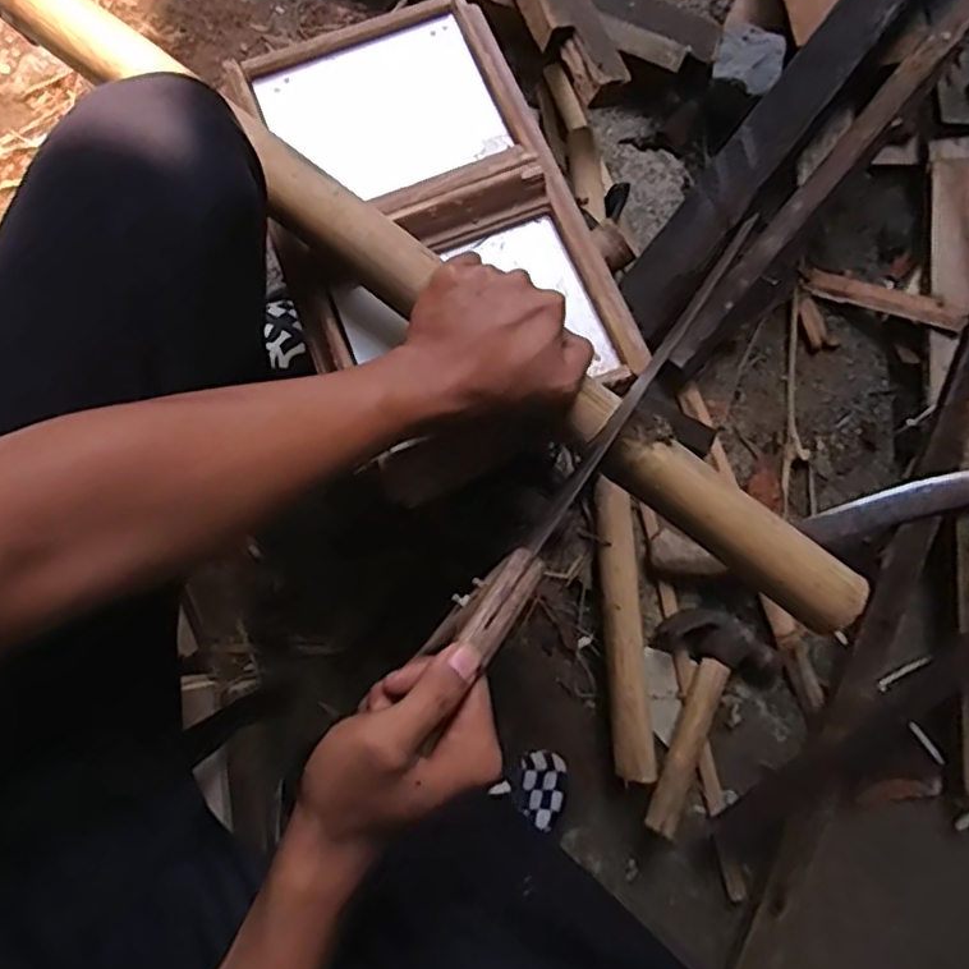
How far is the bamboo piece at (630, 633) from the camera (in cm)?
75.4
